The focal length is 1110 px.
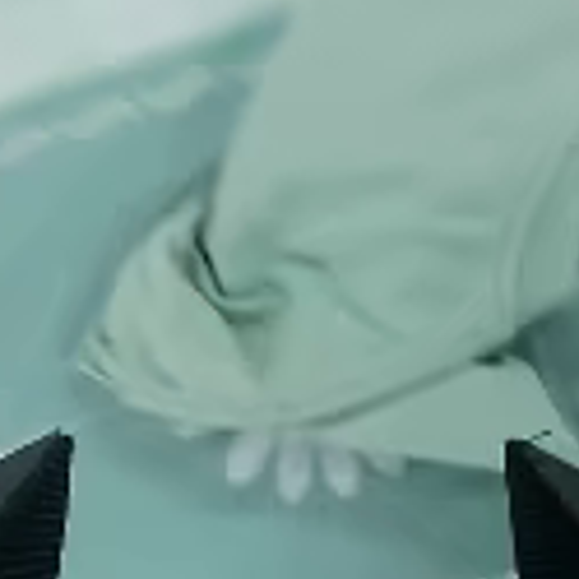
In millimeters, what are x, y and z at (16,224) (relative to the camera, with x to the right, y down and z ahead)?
(-106, -25, 432)

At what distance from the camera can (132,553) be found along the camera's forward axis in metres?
0.427

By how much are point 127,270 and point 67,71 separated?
82 mm

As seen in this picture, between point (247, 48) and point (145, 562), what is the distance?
0.203m

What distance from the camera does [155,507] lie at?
427 millimetres

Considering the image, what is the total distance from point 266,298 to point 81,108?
4.07 inches

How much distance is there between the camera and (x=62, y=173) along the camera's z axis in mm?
433

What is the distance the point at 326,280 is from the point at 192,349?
0.190ft

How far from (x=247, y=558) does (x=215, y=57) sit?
194 millimetres

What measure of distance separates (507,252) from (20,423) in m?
0.198

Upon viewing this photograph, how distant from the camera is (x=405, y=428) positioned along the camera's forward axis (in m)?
0.425

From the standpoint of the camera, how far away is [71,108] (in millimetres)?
435

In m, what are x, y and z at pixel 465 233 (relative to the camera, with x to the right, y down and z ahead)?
(0.068, -0.021, 0.428)

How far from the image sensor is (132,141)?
0.433m

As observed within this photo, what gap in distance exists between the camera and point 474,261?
16.82 inches

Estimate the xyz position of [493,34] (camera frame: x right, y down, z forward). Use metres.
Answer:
(0.079, -0.099, 0.433)

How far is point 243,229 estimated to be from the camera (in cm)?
43.0

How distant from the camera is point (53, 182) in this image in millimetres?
433
